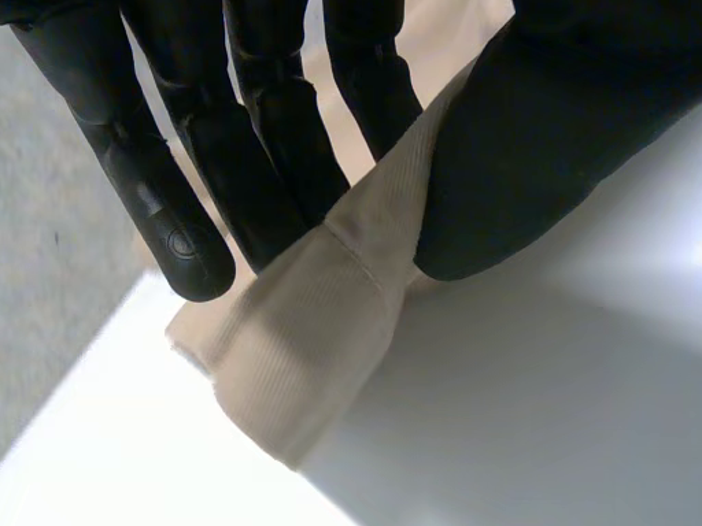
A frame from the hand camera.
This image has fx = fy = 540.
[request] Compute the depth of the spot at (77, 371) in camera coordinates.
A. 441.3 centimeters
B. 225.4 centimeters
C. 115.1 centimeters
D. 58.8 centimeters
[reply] D
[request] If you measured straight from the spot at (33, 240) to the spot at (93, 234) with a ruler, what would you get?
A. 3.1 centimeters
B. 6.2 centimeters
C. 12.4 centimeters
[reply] B
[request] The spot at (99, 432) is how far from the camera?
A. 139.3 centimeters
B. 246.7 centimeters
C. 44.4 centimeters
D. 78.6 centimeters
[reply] C
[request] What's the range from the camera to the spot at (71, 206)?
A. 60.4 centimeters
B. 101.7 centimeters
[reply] A
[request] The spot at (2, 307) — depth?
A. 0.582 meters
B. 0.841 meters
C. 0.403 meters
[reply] A
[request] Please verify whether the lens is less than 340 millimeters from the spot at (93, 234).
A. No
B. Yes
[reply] A
